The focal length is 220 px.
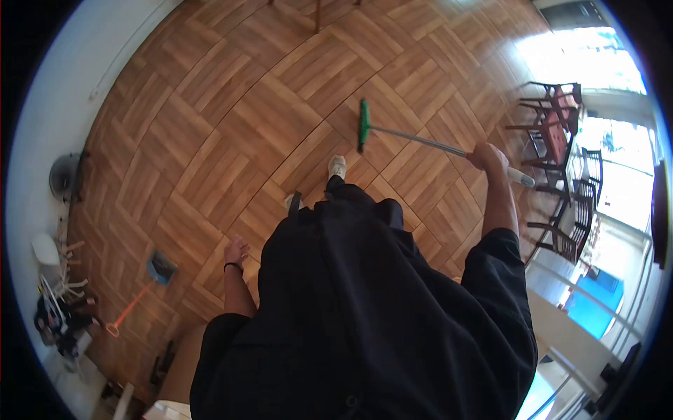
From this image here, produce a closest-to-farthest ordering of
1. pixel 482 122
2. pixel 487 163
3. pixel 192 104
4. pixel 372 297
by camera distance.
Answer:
pixel 372 297, pixel 487 163, pixel 192 104, pixel 482 122

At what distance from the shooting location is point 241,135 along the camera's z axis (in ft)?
3.86

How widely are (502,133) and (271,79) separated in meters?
2.10

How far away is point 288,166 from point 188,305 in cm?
146.4

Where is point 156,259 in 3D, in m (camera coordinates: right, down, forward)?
(-1.426, 0.362, 1.245)

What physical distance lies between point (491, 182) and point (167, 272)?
196.5 cm

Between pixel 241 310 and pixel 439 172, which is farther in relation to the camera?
pixel 439 172

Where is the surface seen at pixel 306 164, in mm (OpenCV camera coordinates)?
(-185, -306, 1297)

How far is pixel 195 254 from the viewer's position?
52.10 inches

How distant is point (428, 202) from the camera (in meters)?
1.55

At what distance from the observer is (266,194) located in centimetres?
130.9

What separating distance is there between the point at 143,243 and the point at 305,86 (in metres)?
1.70

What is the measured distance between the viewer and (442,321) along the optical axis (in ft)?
0.58

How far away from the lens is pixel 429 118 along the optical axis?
4.512 feet

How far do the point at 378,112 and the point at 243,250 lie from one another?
46.44 inches

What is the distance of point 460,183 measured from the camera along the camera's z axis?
1.53 m

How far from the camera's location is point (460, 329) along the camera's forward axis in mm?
160

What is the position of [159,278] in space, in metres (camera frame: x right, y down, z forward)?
(-1.448, 0.525, 1.268)

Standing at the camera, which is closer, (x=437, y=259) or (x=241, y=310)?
(x=241, y=310)

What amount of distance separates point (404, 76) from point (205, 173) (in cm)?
150.6

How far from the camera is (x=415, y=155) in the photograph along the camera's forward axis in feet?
4.65

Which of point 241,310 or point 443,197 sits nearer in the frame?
point 241,310

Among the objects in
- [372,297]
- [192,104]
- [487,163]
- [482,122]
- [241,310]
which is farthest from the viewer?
[482,122]
